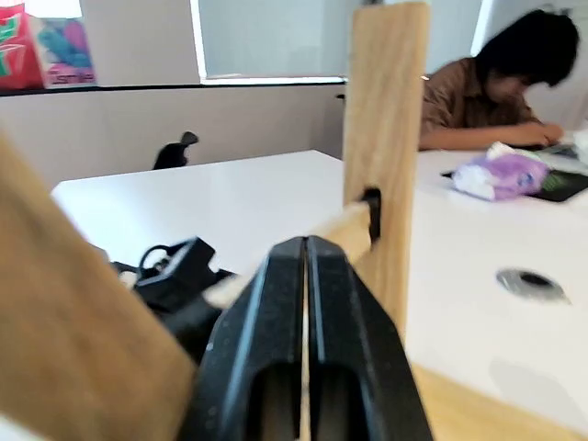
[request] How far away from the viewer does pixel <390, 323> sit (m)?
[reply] 0.063 metres
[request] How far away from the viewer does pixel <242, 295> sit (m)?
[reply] 0.068 metres
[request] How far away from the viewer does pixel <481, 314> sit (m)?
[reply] 0.249 metres
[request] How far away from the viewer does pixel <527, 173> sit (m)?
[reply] 0.490 metres
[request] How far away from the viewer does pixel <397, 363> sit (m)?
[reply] 0.057 metres
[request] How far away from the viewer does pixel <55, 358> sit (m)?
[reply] 0.051 metres
